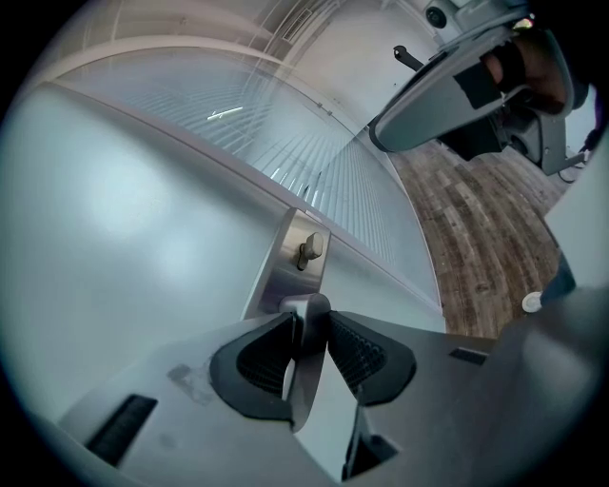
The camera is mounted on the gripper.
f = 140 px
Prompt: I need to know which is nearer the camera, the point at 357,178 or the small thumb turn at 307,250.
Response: The small thumb turn at 307,250

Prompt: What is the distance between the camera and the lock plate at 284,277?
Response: Roughly 5.1 inches

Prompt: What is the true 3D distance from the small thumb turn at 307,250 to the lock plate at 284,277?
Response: Roughly 1.3 inches

